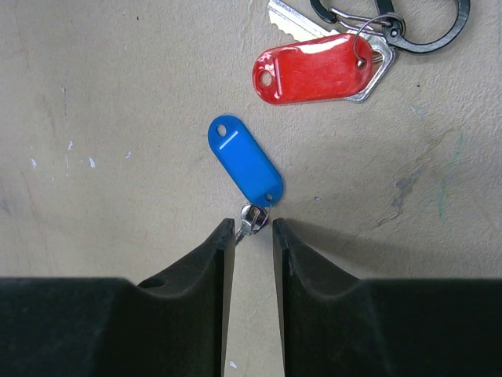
Query: Which one is deeper in the image, the red-tagged key @ <314, 70> or the small silver key @ <253, 215>?
Result: the small silver key
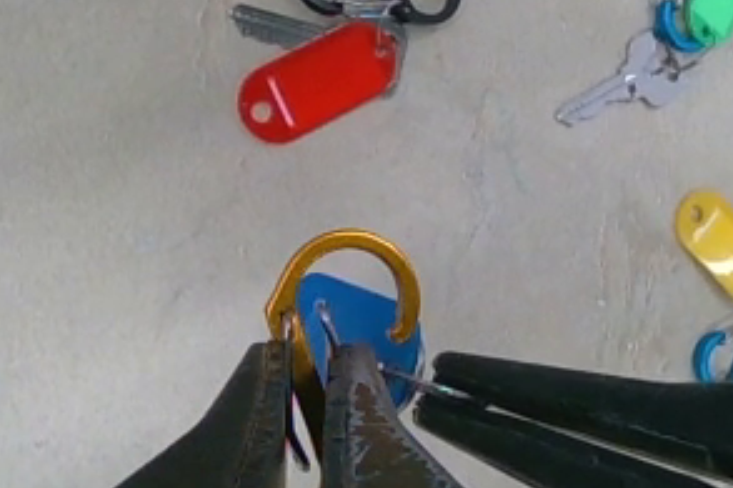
Query: Which one is deeper in the image, the yellow key @ <714, 231> or the red key @ <336, 73>?
Result: the yellow key
